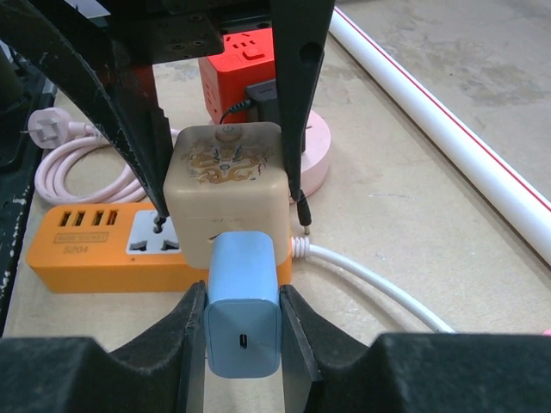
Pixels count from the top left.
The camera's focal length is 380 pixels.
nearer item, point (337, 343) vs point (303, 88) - Point (337, 343).
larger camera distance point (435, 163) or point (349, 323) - Point (435, 163).
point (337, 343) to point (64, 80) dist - 14 centimeters.
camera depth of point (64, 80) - 13 centimeters.
